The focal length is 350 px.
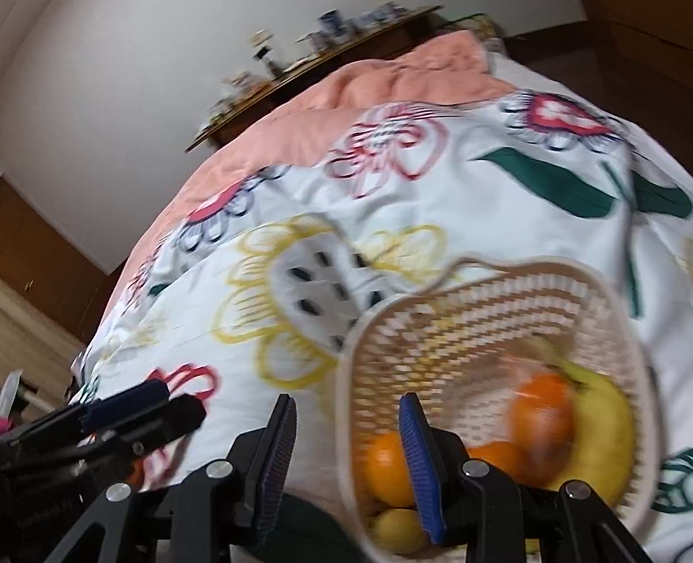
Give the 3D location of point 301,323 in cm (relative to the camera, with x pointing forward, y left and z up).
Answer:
(25.3, 3.3, -3.0)

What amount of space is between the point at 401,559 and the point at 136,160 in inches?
136.78

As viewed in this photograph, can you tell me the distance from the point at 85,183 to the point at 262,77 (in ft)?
6.88

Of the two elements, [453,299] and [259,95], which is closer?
[453,299]

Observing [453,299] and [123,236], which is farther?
[123,236]

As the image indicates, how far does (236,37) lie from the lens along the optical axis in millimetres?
2098

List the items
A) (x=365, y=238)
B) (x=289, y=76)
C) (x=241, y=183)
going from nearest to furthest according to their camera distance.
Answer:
(x=365, y=238), (x=241, y=183), (x=289, y=76)

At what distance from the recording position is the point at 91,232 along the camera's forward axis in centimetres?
310.6

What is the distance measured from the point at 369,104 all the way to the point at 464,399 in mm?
787

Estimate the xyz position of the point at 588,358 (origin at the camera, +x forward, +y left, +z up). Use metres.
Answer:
(0.169, -0.146, -0.043)

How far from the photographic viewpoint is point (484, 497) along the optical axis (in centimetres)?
6.2

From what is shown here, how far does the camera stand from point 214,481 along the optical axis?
68 millimetres

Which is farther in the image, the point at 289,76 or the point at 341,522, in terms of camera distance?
the point at 289,76

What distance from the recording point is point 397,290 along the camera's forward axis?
0.31 metres

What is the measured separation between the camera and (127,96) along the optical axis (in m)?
2.25

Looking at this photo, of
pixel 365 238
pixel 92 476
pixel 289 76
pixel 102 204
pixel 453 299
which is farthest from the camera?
pixel 102 204

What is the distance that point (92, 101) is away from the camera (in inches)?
86.07

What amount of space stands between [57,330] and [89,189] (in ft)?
4.74

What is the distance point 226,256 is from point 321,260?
100 millimetres

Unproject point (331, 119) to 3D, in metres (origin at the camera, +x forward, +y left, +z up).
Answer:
(0.648, 0.030, 0.327)

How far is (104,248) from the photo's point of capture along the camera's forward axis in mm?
3280

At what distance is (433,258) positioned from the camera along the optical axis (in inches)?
12.00

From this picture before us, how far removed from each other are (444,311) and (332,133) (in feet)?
1.68
